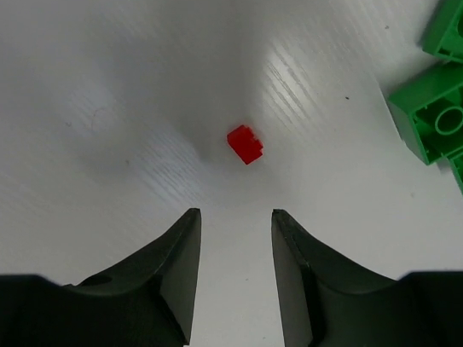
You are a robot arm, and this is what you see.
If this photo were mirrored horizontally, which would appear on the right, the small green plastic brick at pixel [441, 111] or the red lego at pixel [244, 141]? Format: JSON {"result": "the red lego"}
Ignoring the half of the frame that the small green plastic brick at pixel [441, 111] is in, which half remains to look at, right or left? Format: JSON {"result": "left"}
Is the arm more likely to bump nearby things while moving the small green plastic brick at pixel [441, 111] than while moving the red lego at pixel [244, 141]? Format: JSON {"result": "yes"}
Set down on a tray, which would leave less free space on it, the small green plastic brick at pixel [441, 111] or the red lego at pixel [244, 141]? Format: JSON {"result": "the small green plastic brick"}
